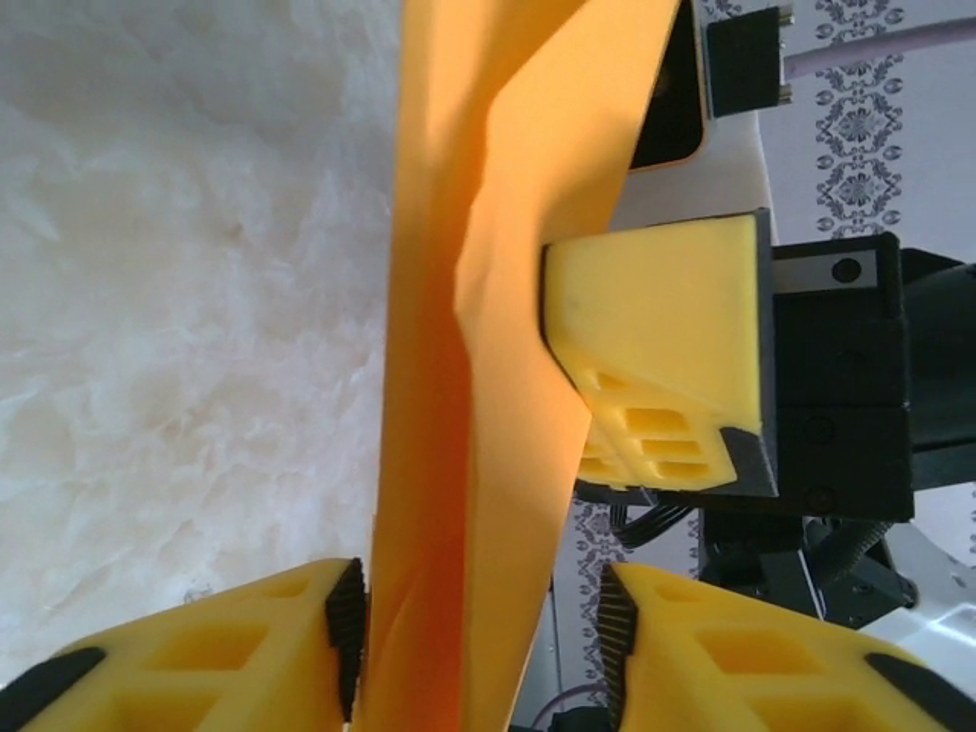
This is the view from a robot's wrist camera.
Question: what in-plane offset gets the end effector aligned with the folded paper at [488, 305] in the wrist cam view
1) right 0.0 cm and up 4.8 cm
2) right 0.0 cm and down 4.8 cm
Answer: 1)

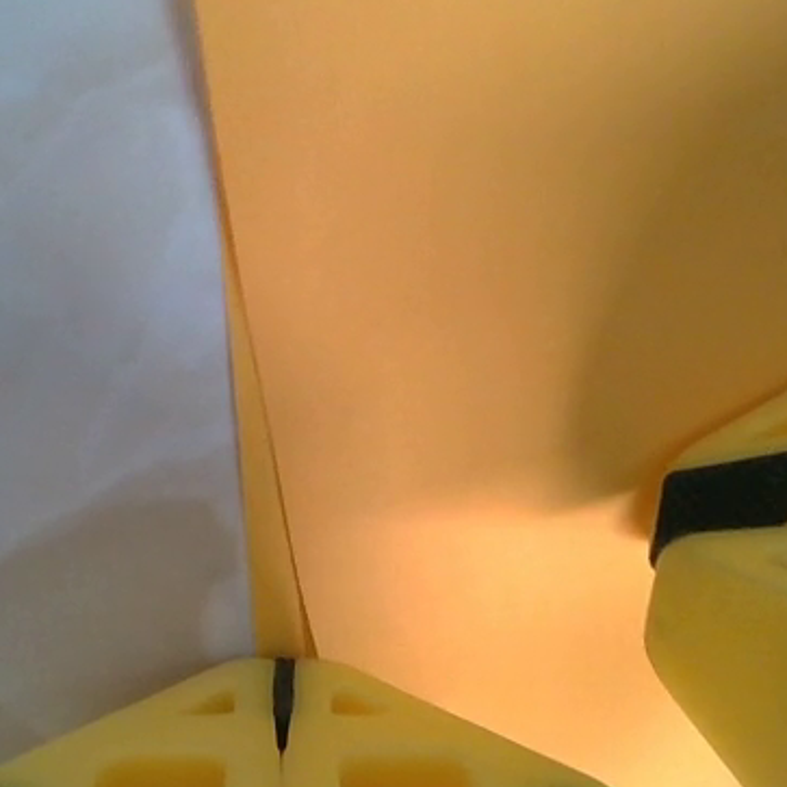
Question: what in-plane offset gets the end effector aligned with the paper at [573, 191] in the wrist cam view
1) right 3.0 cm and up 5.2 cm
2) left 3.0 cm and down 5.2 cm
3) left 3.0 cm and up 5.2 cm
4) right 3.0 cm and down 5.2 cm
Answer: 1)

